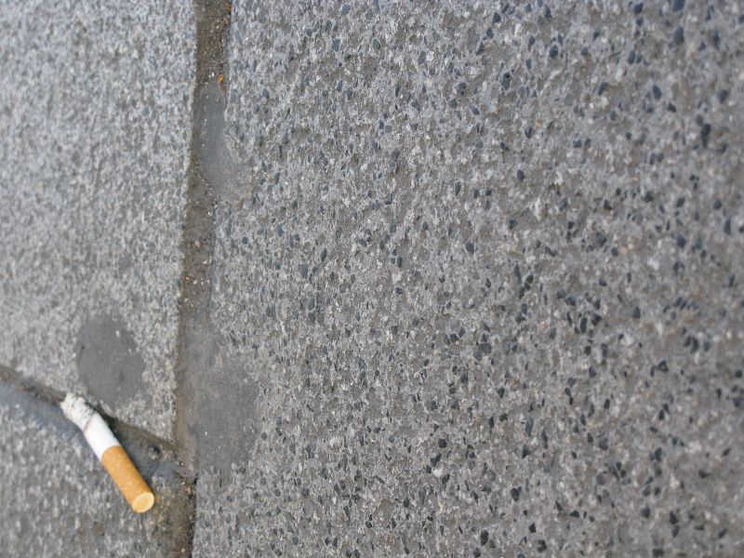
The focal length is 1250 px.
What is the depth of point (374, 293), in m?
0.34
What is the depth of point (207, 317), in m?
0.39
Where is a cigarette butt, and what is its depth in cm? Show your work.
Pixel: (109, 453)
Edges: (68, 393), (149, 509)
Span in pixels = √((149 - 68)² + (509 - 393)²) = 141 px
Real span ≈ 4.5 cm
Depth = focal length × real span / span in pixels = 1250 × 4.5 / 141 = 39.9 cm
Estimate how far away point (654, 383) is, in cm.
29.2
